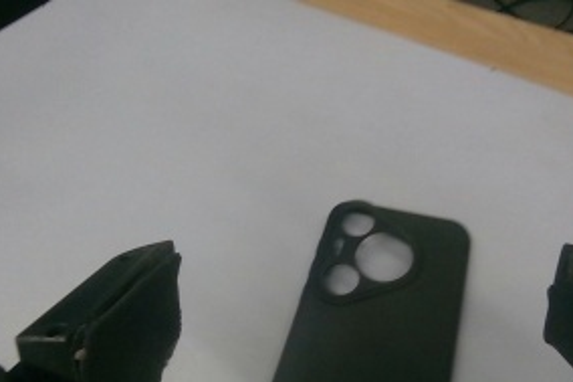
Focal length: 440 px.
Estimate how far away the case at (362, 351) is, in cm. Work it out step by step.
Physical size ≈ 7.5 cm
Opposite edges: (288, 340), (453, 366)
Apparent size = √((453 − 288)² + (366 − 340)²) = 167 px
Depth = focal length × physical size / apparent size = 440 × 7.5 / 167 = 19.8 cm
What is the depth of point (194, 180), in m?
0.278
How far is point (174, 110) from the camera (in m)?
0.317
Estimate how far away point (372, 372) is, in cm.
19.5
